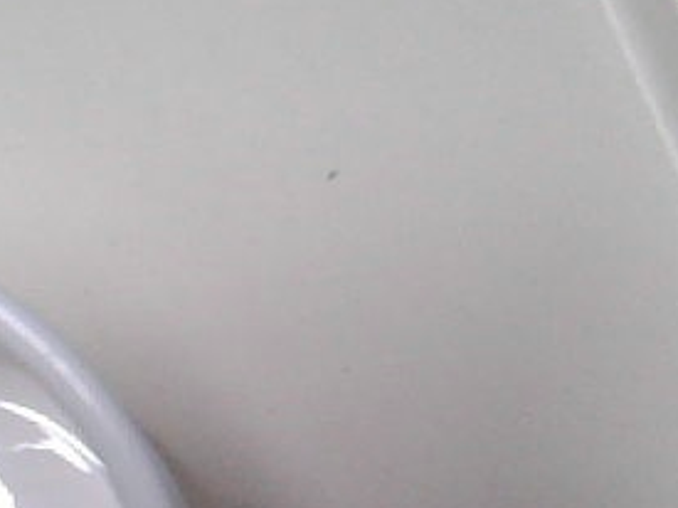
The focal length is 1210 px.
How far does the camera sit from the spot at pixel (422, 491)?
About 22.3 cm.
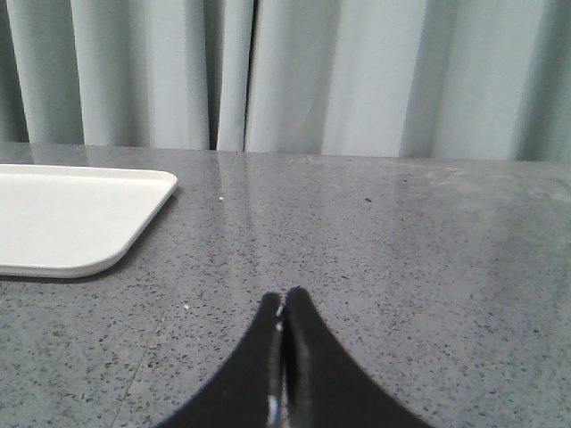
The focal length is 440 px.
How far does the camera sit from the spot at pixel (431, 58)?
About 61.4 cm.
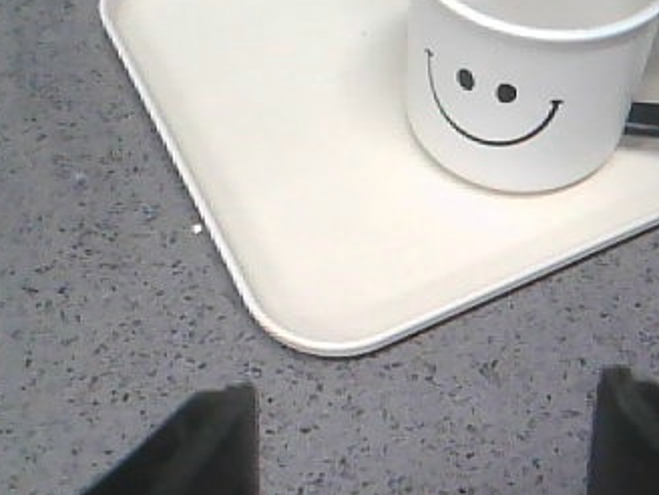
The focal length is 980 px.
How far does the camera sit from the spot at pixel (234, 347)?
About 33.8 cm.
